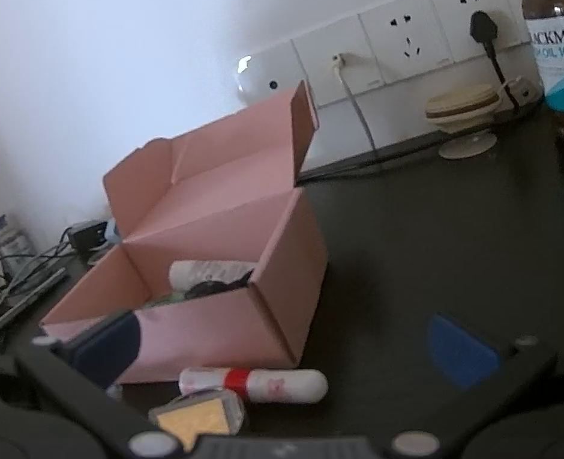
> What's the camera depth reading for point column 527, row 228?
24.9 cm
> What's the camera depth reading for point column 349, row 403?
19.4 cm
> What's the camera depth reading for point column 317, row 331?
25.5 cm
